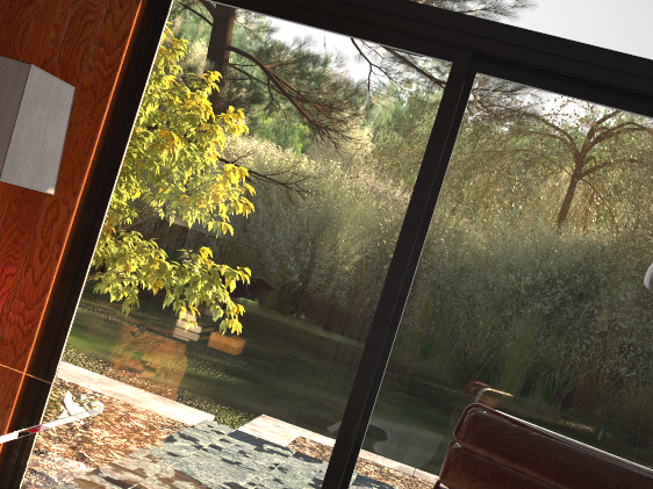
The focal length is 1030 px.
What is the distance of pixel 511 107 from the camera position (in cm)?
338

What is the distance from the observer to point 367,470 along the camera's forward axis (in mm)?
3376

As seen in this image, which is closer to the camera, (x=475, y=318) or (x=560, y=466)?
(x=560, y=466)

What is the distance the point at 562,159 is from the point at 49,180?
1.66m

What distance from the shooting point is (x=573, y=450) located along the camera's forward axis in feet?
8.97

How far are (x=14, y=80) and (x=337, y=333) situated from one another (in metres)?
1.47

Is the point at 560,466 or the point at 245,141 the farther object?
the point at 245,141

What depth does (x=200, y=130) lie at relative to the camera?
3466 millimetres

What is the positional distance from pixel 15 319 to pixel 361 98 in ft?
4.54

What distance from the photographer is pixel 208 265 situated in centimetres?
344

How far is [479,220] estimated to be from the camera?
11.1ft

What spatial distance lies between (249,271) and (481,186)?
80 centimetres

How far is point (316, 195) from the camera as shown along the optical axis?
11.2 ft

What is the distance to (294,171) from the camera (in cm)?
342

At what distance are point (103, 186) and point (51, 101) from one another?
107 centimetres

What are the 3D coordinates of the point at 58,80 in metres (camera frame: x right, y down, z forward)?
(-0.65, -0.40, 2.45)

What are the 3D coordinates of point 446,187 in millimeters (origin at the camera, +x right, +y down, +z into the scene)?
(388, -186, 3393)

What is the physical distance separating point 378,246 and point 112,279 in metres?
0.91

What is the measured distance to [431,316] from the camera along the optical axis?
3.38 m

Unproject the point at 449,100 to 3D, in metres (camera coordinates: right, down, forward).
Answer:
(0.39, -0.46, 3.36)
